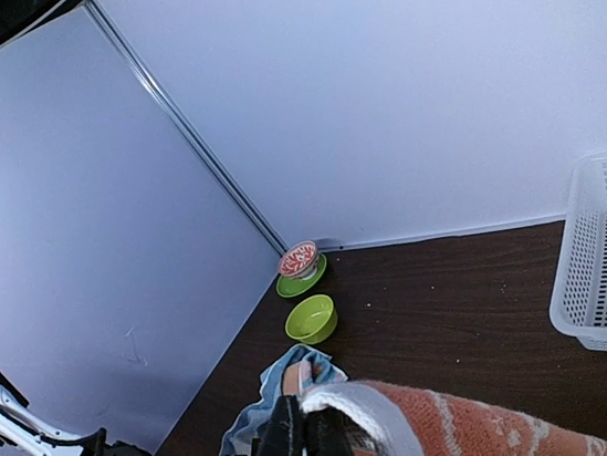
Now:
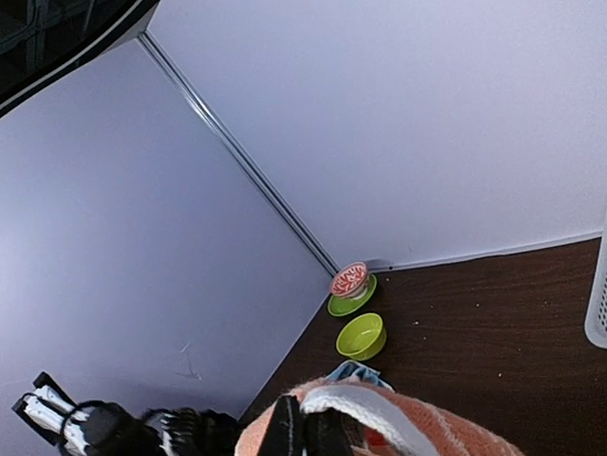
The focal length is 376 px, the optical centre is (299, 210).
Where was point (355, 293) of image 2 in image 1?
[304, 274]
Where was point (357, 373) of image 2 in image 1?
[308, 358]
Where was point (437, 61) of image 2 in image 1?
[396, 33]
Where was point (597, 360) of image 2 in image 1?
[561, 346]
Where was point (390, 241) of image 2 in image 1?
[341, 220]
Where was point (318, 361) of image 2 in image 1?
[267, 344]
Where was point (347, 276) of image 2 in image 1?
[296, 255]
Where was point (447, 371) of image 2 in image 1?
[402, 356]
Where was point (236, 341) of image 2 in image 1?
[182, 324]
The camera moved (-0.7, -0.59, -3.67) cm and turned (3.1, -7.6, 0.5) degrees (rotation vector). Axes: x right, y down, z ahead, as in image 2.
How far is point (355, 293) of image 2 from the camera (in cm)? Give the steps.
Same point in image 1: (304, 274)
Lens distortion: small
Corrected for the turn = (304, 274) rotated by (-3.1, 7.6, -0.5) degrees = (355, 296)
Disparity in y = 296 − 293 = 3 px, too small to triangulate
Depth by eye ≈ 91.7 cm
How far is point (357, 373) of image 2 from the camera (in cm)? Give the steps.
Same point in image 1: (308, 358)
Lens distortion: too large to triangulate
Depth by eye ≈ 64.9 cm
